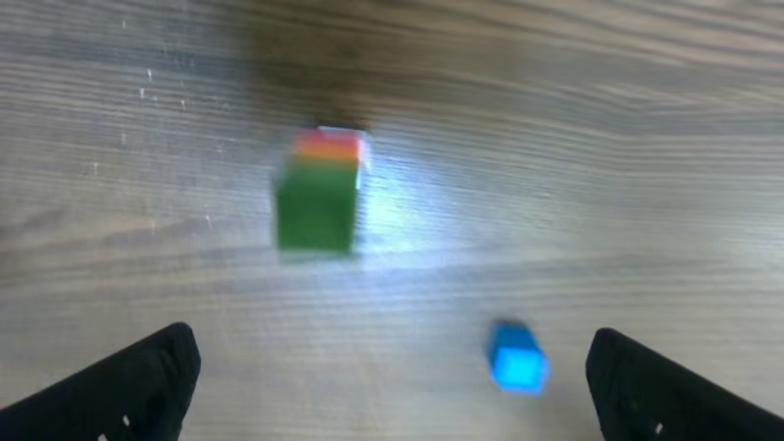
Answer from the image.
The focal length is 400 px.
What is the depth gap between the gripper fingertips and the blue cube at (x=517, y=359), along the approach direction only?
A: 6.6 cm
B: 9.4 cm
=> B
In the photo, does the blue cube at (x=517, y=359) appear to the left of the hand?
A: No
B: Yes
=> A
